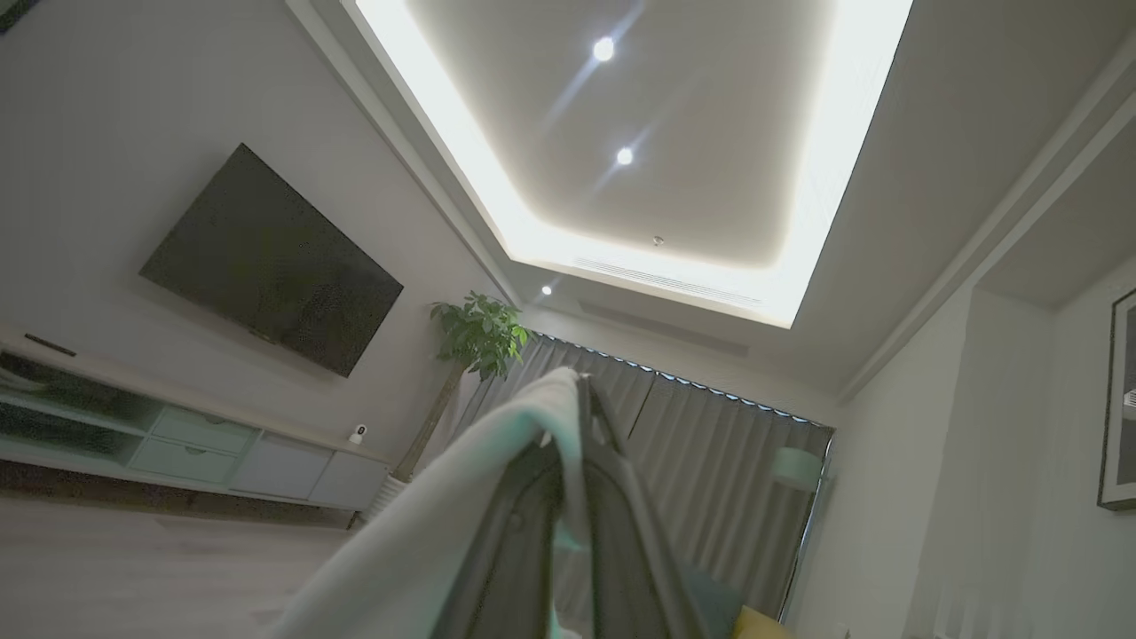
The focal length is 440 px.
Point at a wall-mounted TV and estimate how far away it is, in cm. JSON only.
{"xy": [270, 262], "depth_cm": 220.5}
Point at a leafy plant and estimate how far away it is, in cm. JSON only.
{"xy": [478, 333], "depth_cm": 346.4}
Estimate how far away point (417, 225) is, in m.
3.046
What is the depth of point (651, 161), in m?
2.332
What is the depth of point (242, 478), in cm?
210.8
